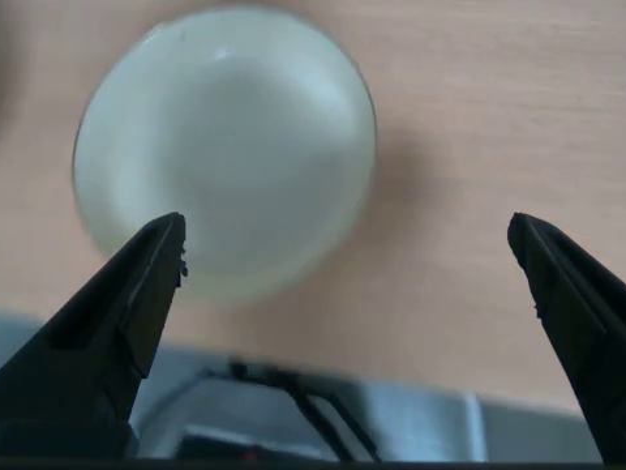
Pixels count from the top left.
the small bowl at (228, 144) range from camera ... 21.9 centimetres.
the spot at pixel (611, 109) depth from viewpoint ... 20.2 centimetres.
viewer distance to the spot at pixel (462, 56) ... 21.8 centimetres.
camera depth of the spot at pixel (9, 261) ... 23.7 centimetres.
